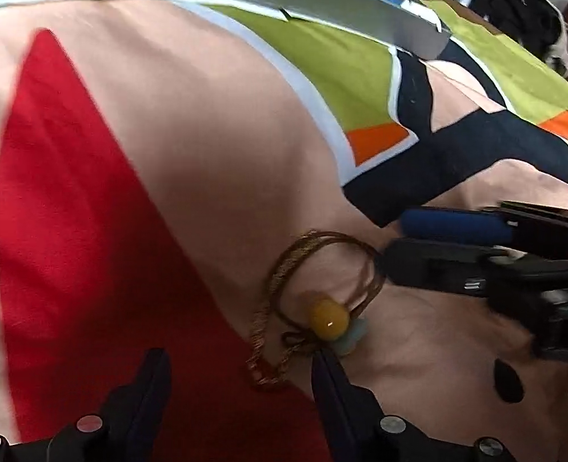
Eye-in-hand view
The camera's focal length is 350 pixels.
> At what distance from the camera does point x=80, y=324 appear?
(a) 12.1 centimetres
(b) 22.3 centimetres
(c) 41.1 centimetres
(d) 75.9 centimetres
a
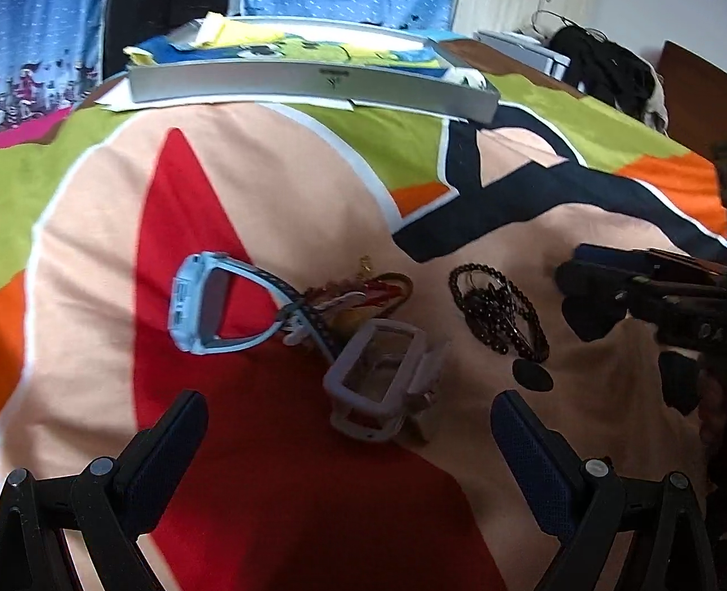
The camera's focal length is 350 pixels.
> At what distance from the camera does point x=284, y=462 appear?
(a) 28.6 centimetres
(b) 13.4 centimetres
b
